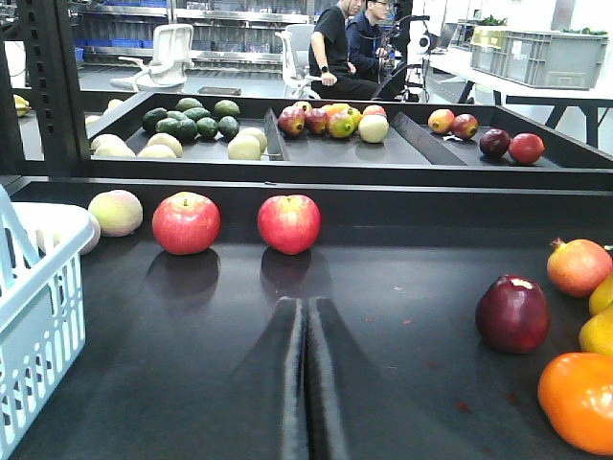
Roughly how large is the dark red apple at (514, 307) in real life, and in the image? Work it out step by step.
Real span ≈ 8.6 cm
Opposite edges: (506, 352), (521, 276)
Span in the image = √((521 - 506)² + (352 - 276)²) = 77 px
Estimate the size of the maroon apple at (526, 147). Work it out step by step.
Real span ≈ 8.0 cm
Opposite edges: (515, 136), (538, 159)
Span in the image = √((538 - 515)² + (159 - 136)²) = 33 px
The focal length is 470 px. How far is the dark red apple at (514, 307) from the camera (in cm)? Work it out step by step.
Depth = focal length × real span / span in the image = 470 × 8.6 / 77 = 52.5 cm
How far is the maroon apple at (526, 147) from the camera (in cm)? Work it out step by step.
Depth = focal length × real span / span in the image = 470 × 8.0 / 33 = 113.9 cm
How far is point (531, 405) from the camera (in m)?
0.472
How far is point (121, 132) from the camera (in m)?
1.223
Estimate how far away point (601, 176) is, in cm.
94.9
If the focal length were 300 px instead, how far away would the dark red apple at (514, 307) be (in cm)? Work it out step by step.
Depth = focal length × real span / span in the image = 300 × 8.6 / 77 = 33.5 cm
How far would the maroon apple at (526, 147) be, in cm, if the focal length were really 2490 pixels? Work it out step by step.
Depth = focal length × real span / span in the image = 2490 × 8.0 / 33 = 603.6 cm
